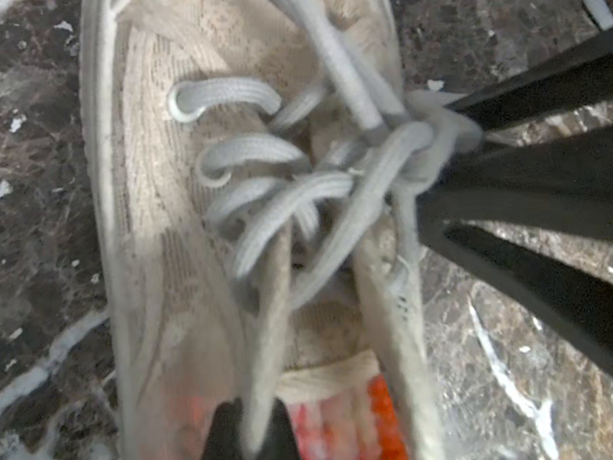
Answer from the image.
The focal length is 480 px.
depth from camera for the spot at pixel 179,414 -> The spot at pixel 179,414 sits about 9.8 cm away.
Tell me how far into the scene the spot at pixel 263,444 sits, measured from the camera. -> Around 8.5 cm.
Which is closer to the camera if you compare the spot at pixel 521,323 and the spot at pixel 180,20? -> It looks like the spot at pixel 180,20 is nearer.
How far is the spot at pixel 384,126 from where the picture was taken? -> Depth: 10.1 cm.
Which is farther out, the spot at pixel 439,139 or the spot at pixel 75,126? -> Probably the spot at pixel 75,126.
How far is the spot at pixel 75,126 away from the spot at pixel 384,126? -> Somewhere around 10.0 cm.
